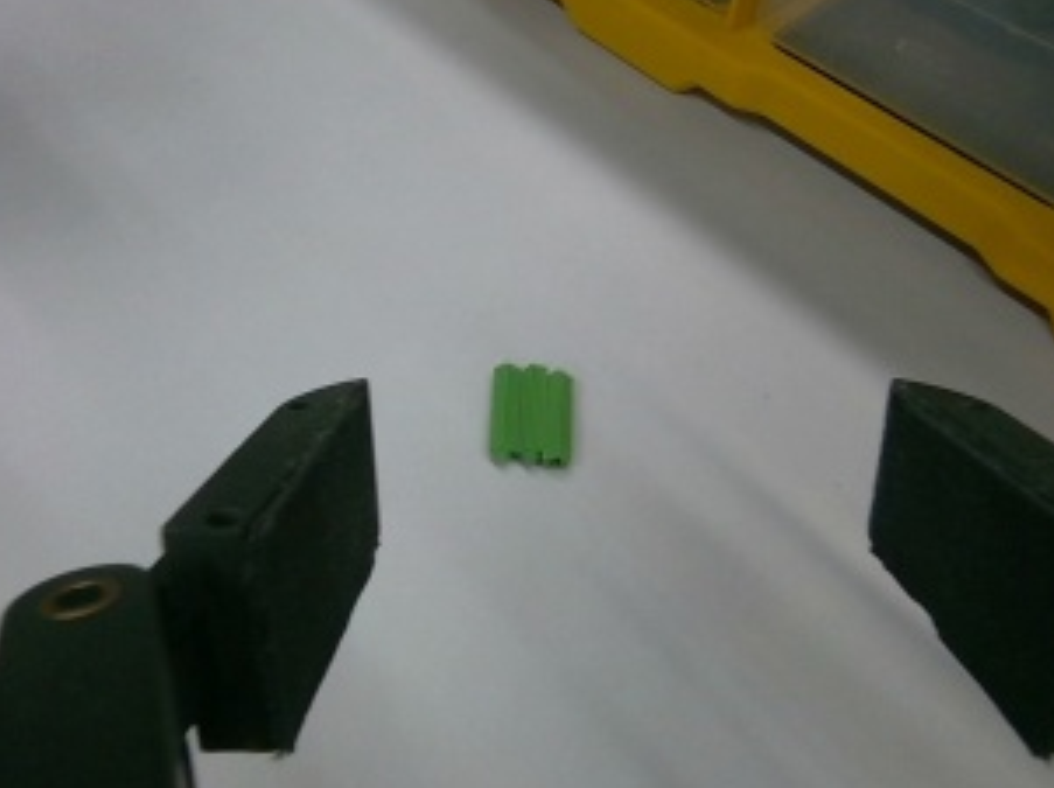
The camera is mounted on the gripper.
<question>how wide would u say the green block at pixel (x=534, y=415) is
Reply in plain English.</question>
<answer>Looks like 1.9 cm.</answer>
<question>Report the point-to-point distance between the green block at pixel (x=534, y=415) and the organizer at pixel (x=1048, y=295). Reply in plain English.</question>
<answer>I'd say 13.7 cm.</answer>
